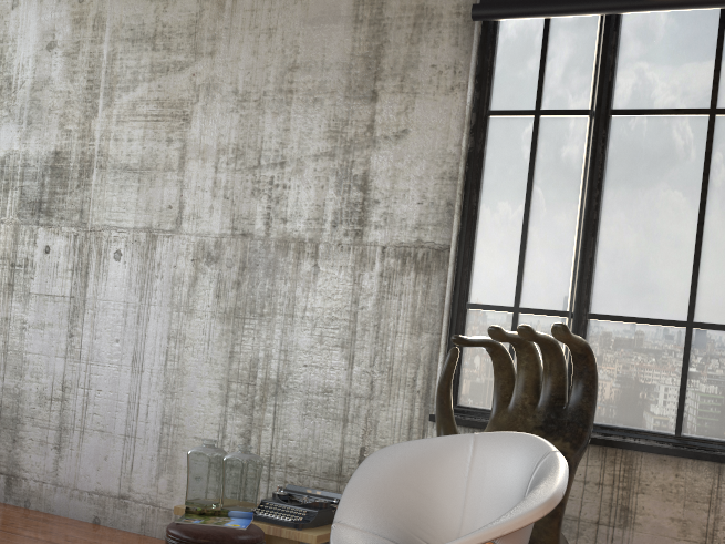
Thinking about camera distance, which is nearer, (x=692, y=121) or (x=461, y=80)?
(x=692, y=121)

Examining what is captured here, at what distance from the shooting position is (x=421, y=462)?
3.88m

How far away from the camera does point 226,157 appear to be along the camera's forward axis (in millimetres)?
5970

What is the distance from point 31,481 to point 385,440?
261cm

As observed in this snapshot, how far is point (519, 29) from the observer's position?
5.29 metres

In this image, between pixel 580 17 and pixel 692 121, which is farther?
pixel 580 17

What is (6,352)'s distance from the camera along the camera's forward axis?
21.8 ft

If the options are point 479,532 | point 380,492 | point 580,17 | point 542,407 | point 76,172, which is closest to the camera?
point 479,532

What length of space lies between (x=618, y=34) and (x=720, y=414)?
1972 millimetres

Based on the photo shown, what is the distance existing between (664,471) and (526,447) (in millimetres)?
1226

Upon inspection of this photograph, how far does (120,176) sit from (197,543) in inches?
120

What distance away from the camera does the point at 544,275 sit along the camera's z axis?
5.07 m

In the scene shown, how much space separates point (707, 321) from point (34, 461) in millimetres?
4315

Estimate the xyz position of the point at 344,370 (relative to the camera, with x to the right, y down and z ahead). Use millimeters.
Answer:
(-98, 548, 5433)

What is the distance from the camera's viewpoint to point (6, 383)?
21.7 feet

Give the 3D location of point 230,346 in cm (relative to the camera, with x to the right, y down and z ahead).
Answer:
(-78, 44, 581)

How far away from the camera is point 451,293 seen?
5.25 m

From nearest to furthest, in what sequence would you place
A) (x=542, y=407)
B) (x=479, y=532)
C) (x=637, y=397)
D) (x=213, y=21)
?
(x=479, y=532)
(x=542, y=407)
(x=637, y=397)
(x=213, y=21)

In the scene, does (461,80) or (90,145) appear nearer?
(461,80)

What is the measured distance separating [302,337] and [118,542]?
163cm

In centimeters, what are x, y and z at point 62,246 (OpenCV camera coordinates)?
(-195, -16, 651)

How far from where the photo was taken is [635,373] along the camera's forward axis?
15.7 feet

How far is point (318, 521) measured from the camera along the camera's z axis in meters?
4.92
